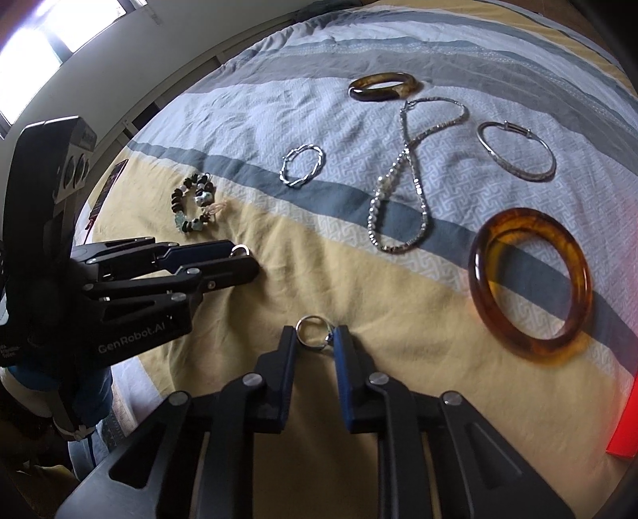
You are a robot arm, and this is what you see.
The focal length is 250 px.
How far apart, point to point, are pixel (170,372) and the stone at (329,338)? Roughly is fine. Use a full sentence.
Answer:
Measured in 3D, the distance from pixel (170,372) to the stone at (329,338) is 12 cm.
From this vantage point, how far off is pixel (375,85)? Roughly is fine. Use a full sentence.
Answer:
The depth of pixel (375,85) is 21 cm.
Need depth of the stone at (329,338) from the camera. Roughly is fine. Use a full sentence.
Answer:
Along the camera's viewing axis, the stone at (329,338) is 11 cm out.
